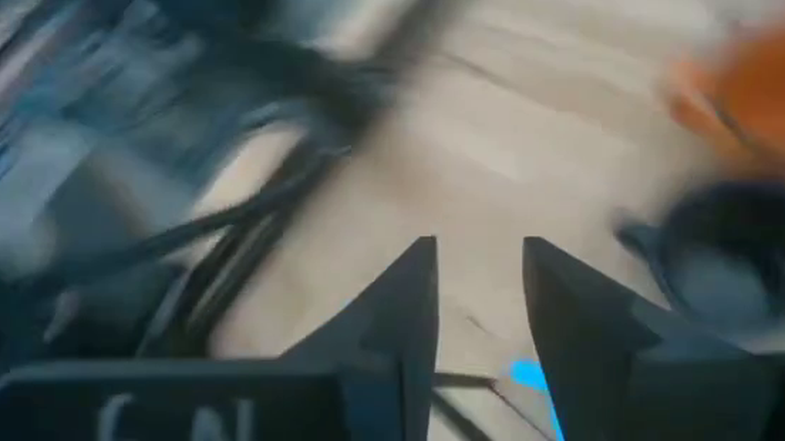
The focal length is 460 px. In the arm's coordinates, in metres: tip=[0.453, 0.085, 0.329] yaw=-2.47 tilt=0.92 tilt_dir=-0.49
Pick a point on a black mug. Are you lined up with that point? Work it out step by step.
Black mug: pixel (748, 263)
Spot straight below the gripper: (643, 365)
Error right in the image ~ 0.084 m
Error up in the image ~ 0.053 m
Image right, in the arm's axes = (cos(yaw), sin(yaw)) = (cos(-2.47), sin(-2.47)) = (-0.783, -0.622)
Image up, in the arm's axes = (-sin(yaw), cos(yaw)) = (0.622, -0.783)
Move = error right * image right + error up * image up = 0.084 * (-0.783, -0.622) + 0.053 * (0.622, -0.783) = (-0.033, -0.094) m
New position = tip + move = (0.453, 0.085) + (-0.033, -0.094) = (0.420, -0.009) m
Length of the move = sqrt((-0.033)**2 + (-0.094)**2) = 0.100 m
Lined up (within 0.02 m)? 0.100 >= 0.02, so no
